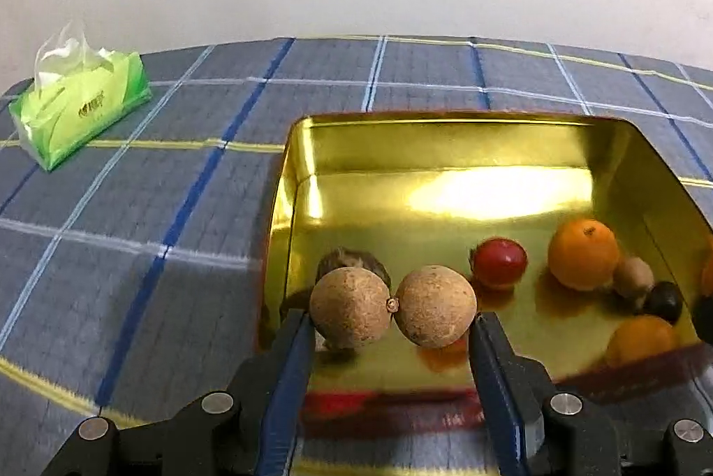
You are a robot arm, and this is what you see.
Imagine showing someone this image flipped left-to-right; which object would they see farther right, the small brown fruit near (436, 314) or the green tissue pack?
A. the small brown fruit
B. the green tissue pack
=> B
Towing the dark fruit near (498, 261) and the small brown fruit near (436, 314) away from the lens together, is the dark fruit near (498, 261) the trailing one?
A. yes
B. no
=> B
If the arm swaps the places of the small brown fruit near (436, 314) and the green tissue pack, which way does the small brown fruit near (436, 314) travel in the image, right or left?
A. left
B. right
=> A
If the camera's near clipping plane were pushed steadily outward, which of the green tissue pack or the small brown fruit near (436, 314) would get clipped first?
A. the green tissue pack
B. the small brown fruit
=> B
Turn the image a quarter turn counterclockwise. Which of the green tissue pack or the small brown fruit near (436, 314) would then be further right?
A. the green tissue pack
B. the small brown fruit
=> B
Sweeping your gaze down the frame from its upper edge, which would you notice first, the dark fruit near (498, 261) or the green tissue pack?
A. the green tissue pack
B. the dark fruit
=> A
